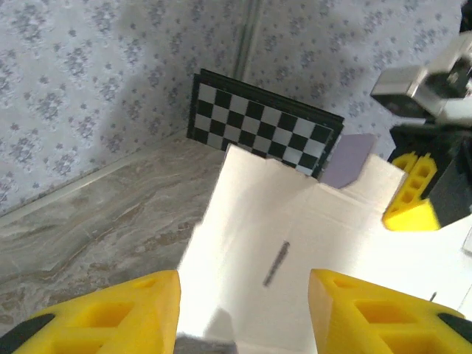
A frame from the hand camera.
Camera view: the cream board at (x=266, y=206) left or right of the gripper?
right
fingertips to the cream board, forward component along the gripper's pointing direction only (inches)?
around 3.9 in
